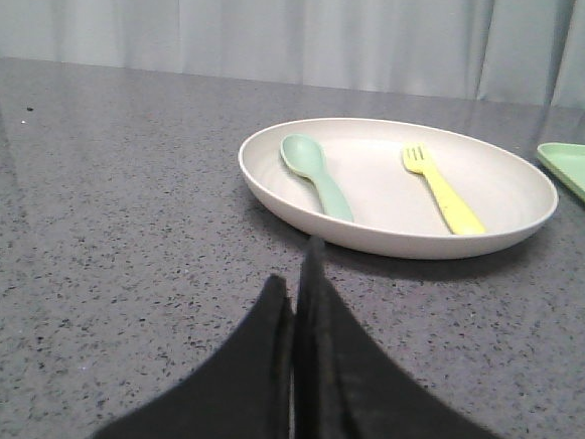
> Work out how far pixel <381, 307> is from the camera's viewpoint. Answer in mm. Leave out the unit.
257
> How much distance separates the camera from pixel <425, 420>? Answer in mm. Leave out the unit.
66
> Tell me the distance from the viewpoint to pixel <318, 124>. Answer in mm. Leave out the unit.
453
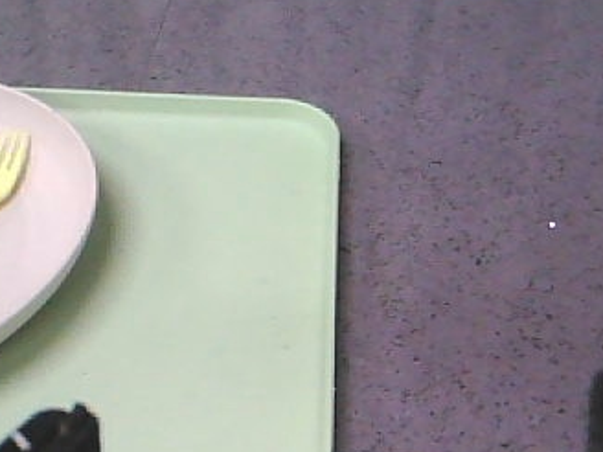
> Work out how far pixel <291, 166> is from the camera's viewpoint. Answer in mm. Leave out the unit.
477
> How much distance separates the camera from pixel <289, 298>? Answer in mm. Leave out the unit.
405
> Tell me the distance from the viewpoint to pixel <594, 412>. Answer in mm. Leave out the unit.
111
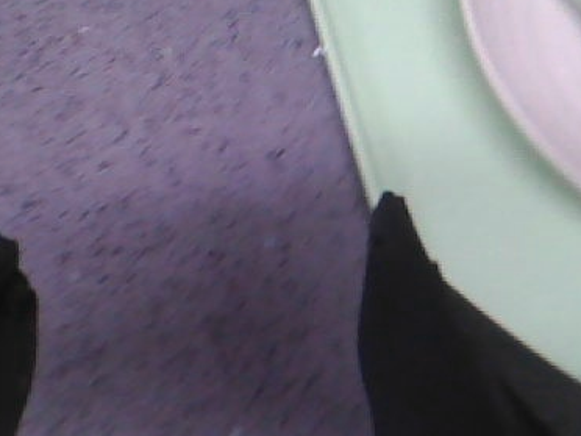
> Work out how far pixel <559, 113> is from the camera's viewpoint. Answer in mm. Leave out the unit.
276
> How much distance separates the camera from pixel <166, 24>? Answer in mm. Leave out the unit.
296
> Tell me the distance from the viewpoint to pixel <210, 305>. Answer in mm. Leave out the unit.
270
